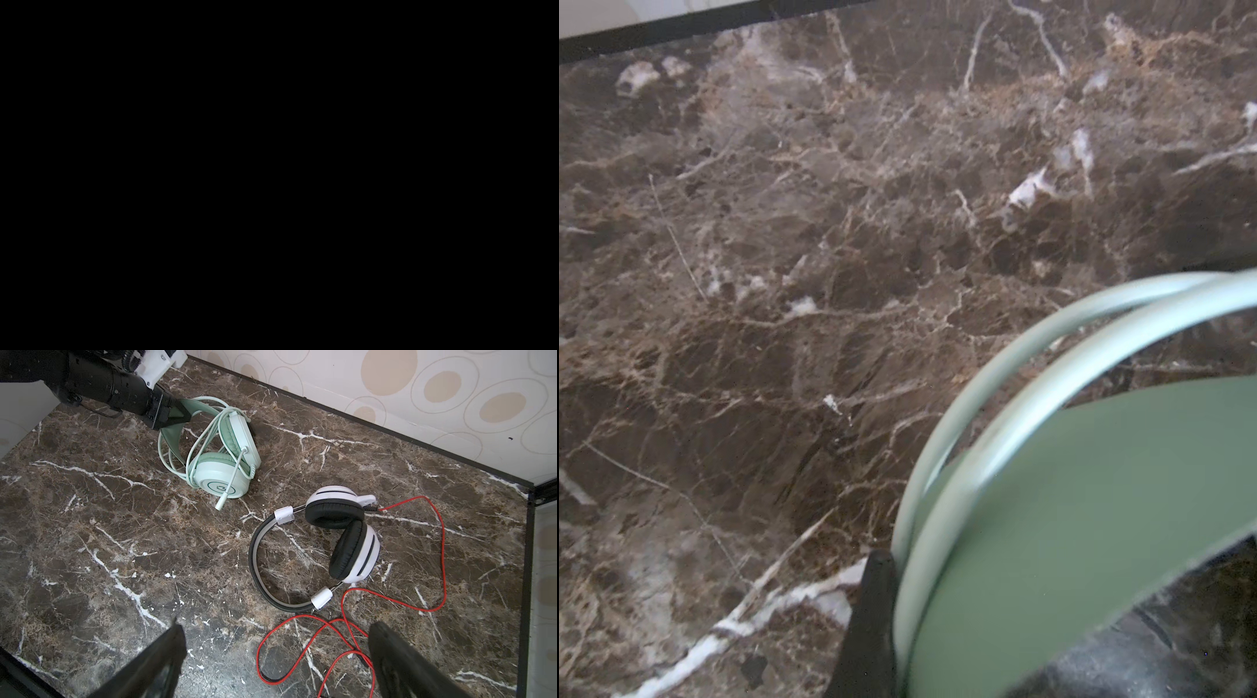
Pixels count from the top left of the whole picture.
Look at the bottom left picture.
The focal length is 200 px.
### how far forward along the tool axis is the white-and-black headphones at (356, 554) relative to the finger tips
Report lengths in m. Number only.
0.167

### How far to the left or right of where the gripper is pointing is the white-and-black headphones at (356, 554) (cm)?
right by 11.4

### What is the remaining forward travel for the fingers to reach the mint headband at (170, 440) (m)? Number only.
0.365

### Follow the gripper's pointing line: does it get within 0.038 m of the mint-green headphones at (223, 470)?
no

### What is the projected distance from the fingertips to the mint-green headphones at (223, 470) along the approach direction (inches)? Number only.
11.1

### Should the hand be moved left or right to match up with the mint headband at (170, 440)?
left

